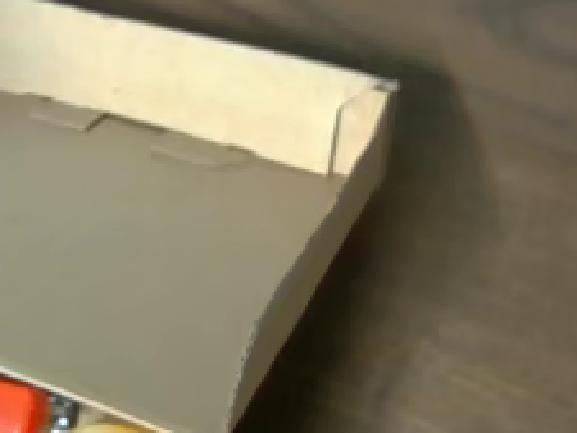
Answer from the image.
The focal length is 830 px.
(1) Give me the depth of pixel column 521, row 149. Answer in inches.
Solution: about 12.4in
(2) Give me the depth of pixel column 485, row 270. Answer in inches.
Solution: about 12.0in
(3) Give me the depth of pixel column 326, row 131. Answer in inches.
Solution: about 11.9in
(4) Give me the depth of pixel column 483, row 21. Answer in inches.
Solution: about 13.1in
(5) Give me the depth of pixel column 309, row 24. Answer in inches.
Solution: about 13.6in
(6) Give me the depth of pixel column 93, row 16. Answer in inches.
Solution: about 12.6in
